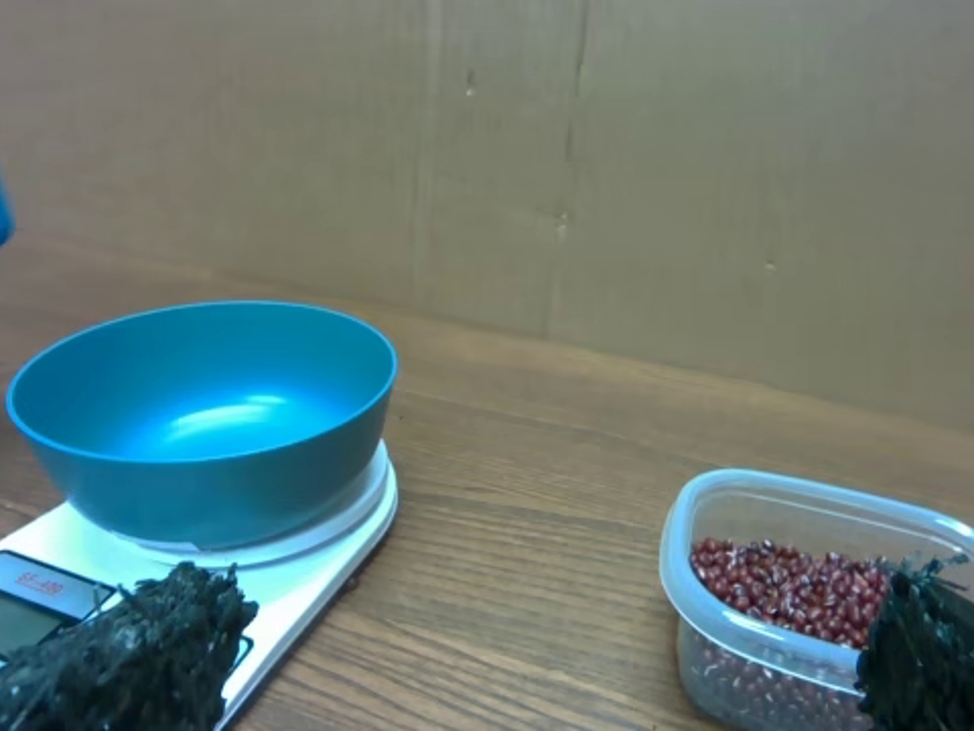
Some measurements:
Trimming one side off the image so that the part of the scale @ (21,595) is cut out, which side goes, the left or right?
1) left
2) right
1)

Gust hitting the scale @ (21,595) on its outward-facing side: would it move right or left in the photo?
1) right
2) left
1)

